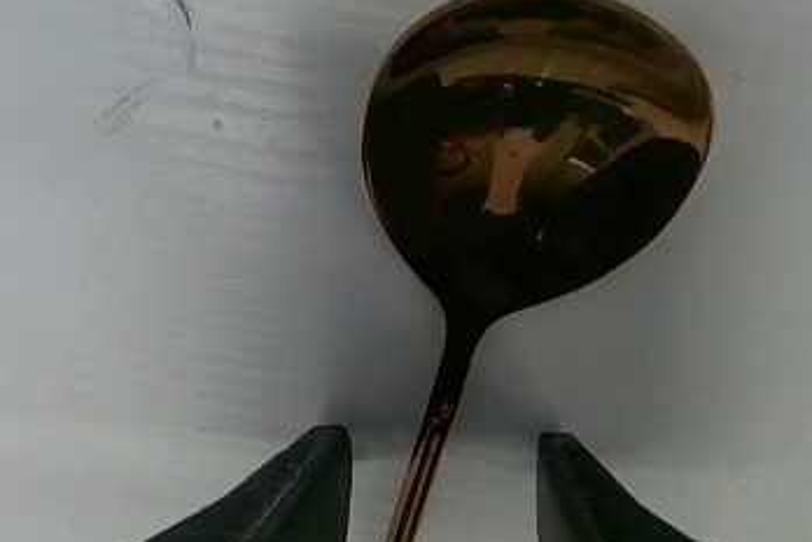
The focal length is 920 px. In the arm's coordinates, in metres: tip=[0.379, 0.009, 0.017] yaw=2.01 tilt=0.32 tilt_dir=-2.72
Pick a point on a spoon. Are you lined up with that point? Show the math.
Spoon: pixel (540, 120)
Going straight down, the gripper lands at: (443, 447)
Offset right in the picture ≈ 0.012 m
Offset up in the picture ≈ 0.059 m
Picture right, in the arm's axes = (cos(yaw), sin(yaw)) = (cos(2.01), sin(2.01)) = (-0.425, 0.905)
Picture up, in the arm's axes = (-sin(yaw), cos(yaw)) = (-0.905, -0.425)
Move = offset right * picture right + offset up * picture up = 0.012 * (-0.425, 0.905) + 0.059 * (-0.905, -0.425) = (-0.058, -0.014) m
New position = tip + move = (0.379, 0.009) + (-0.058, -0.014) = (0.321, -0.005) m
Length of the move = sqrt((-0.058)^2 + (-0.014)^2) = 0.060 m
Lined up (within 0.02 m)? 0.060 >= 0.02, so no
